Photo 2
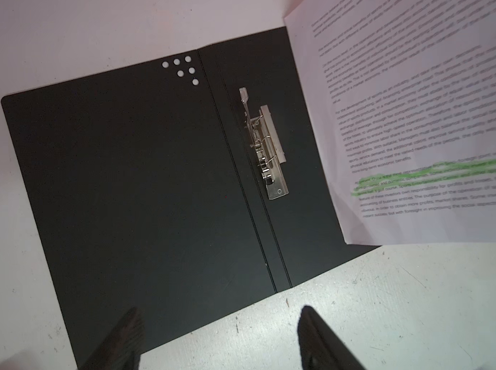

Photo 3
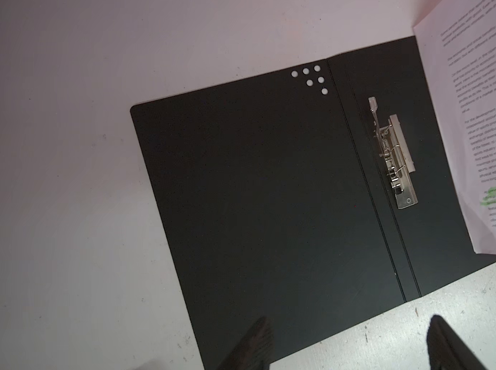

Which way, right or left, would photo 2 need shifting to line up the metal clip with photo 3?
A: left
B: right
B

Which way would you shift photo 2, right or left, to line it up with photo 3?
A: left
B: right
B

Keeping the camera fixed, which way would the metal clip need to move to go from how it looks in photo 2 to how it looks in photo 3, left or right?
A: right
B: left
A

